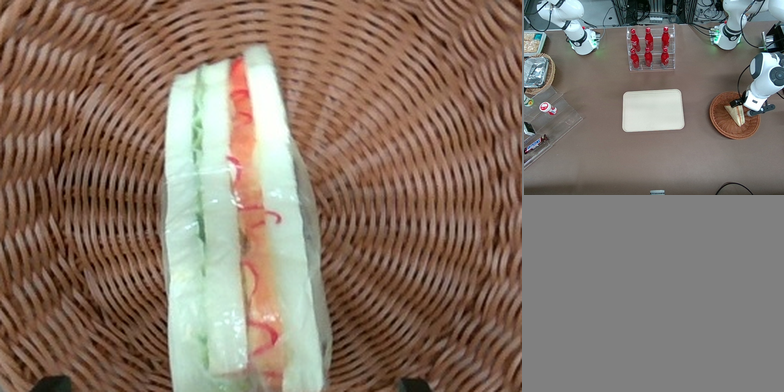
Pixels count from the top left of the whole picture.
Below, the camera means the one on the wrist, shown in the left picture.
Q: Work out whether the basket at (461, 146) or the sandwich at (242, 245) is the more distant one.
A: The basket is the more distant one.
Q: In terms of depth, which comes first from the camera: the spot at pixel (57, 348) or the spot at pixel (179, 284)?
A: Should be the spot at pixel (179, 284).
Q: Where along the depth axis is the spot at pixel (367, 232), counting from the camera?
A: I'd say 26.9 cm.
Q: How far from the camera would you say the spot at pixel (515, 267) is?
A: Somewhere near 25.8 cm.
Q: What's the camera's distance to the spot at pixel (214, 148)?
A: Looks like 21.3 cm.
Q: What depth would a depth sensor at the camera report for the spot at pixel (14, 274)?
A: Roughly 26.4 cm from the viewpoint.
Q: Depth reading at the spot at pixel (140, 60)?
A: Around 26.6 cm.
